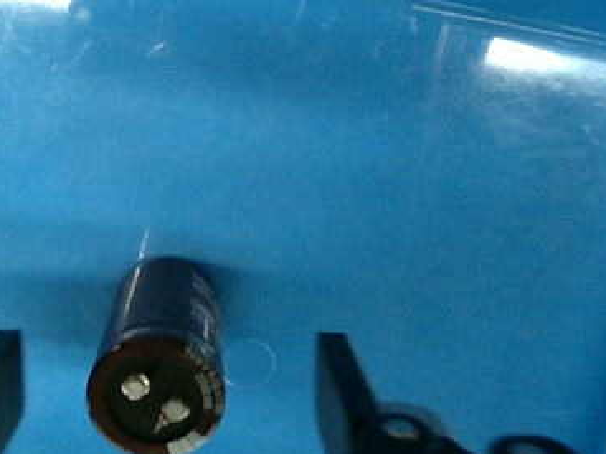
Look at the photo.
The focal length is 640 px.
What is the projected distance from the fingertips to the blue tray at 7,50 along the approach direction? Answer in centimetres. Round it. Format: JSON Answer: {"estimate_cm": 1}
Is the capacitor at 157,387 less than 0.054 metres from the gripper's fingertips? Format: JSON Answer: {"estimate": true}
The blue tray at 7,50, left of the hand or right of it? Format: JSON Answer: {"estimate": "left"}
